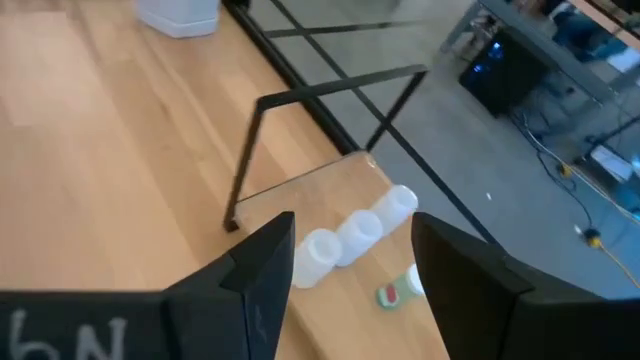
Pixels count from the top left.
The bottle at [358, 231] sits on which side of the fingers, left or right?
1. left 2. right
2.
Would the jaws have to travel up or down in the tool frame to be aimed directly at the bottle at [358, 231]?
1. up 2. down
2.
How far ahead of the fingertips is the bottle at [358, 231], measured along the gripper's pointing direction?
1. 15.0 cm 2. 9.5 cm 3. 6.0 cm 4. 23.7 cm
1.
